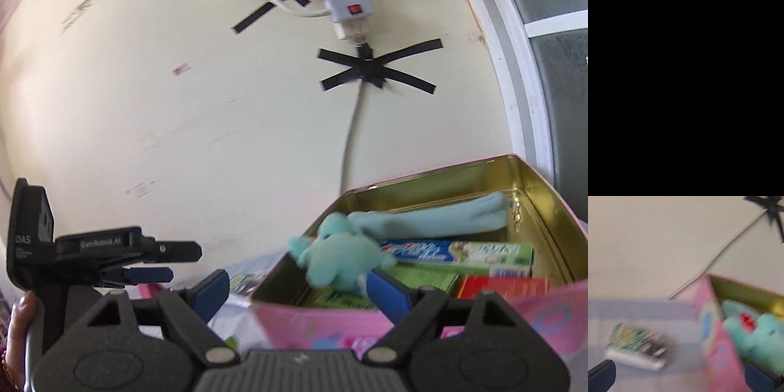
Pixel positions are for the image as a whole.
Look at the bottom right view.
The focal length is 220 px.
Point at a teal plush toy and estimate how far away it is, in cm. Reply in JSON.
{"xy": [765, 337], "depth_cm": 27.6}
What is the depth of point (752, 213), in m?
0.397
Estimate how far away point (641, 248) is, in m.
0.350
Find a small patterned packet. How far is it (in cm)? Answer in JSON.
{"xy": [638, 347], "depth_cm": 27.4}
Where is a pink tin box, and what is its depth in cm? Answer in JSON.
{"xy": [720, 360], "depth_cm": 28.4}
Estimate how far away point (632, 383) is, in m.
0.250
